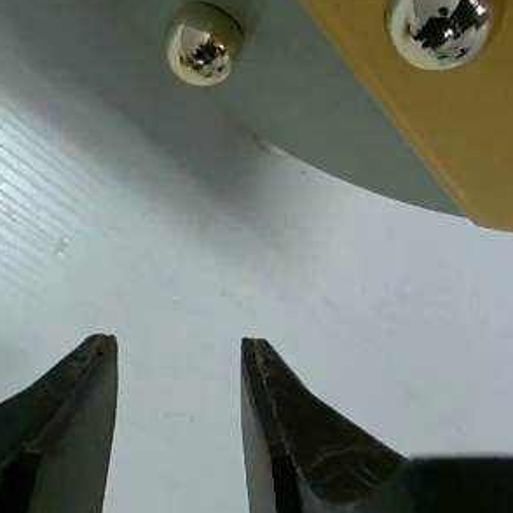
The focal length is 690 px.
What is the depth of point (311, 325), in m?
0.333
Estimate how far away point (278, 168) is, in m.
0.305
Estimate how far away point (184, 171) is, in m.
0.271
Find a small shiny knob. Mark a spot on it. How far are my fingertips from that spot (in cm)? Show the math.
Where the fingertips would meet: pixel (176, 352), depth ~ 14.9 cm
Small shiny knob: pixel (445, 2), depth ~ 12.5 cm
Forward = object depth - fingertip depth = 12.5 - 14.9 = -2.4 cm
Right of the fingertips ~ 5.0 cm
Down from the fingertips ~ -6.7 cm
Distance = sqrt(forward**2 + right**2 + down**2) = sqrt((-2.4)**2 + 5.0**2 + (-6.7)**2) = 8.7 cm
